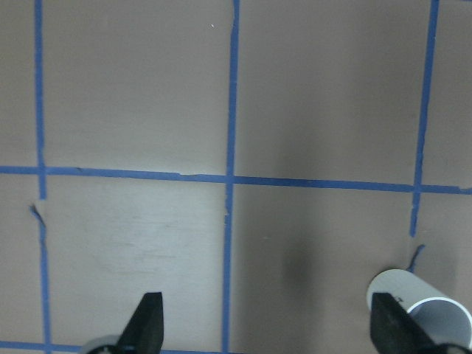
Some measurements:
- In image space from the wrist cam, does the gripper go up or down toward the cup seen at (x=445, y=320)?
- down
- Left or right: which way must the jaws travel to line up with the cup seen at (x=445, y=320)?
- right
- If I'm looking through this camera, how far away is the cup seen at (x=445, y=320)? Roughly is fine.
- about 421 mm
